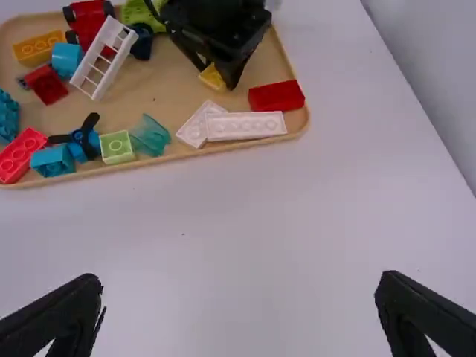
The arm's lateral step to align the jaws with the yellow block at pixel 213,76 is 3.5 cm left.
The arm's lateral step to align the jaws with the red block at pixel 277,94 is 4.5 cm right.
The arm's lateral step to align the jaws with the white plate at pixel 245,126 is 0.5 cm right.
The arm's lateral step to align the jaws with the tray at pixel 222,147 is 2.1 cm left.
The arm's lateral step to align the jaws with the lime block at pixel 117,147 is 13.5 cm left.
The arm's lateral step to align the jaws with the white ladder is 17.2 cm left.
Aligning the fingers with the yellow block at pixel 213,76, as seen in the wrist camera, takes a vertical move of 3.1 cm up.
